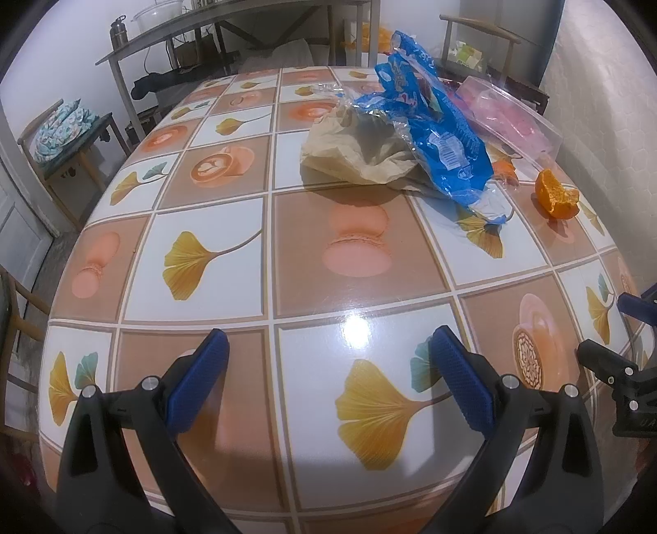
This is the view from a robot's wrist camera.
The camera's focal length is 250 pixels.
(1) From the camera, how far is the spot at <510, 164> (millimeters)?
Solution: 207 millimeters
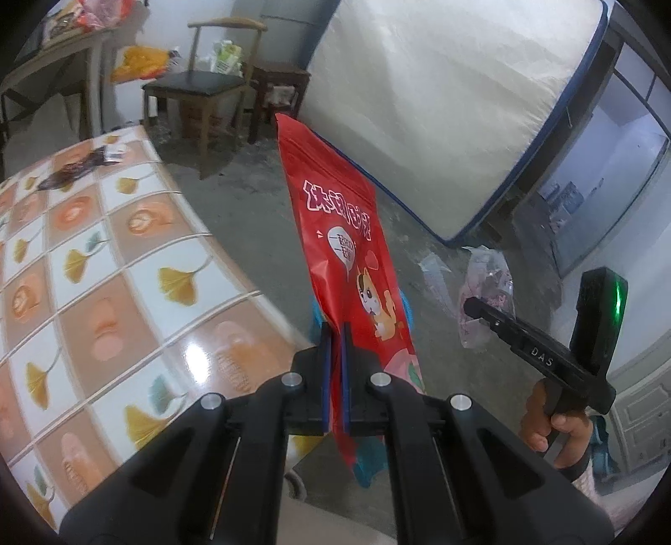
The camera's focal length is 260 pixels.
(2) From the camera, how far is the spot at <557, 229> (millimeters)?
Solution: 2454 millimeters
